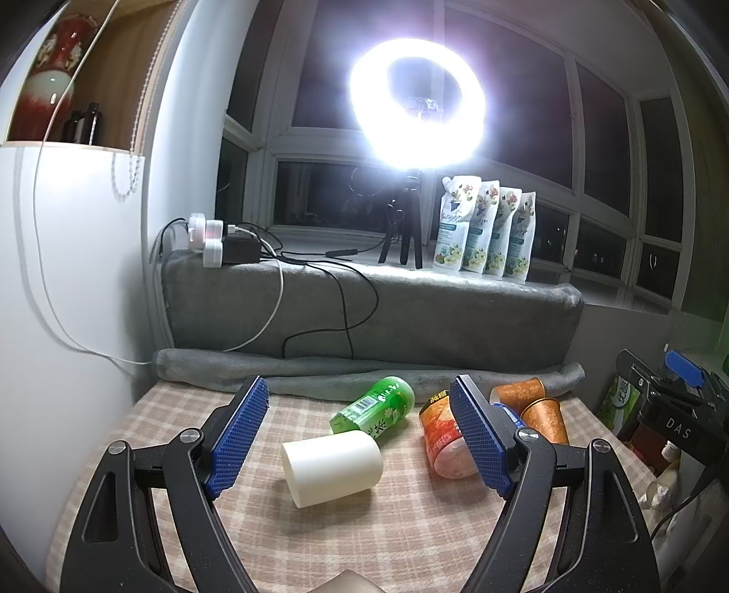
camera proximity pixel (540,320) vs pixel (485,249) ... Pixel (540,320)
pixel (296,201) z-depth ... 1.144 meters
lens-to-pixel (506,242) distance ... 0.584 meters
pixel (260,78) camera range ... 0.855 meters
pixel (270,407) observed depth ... 0.390 meters
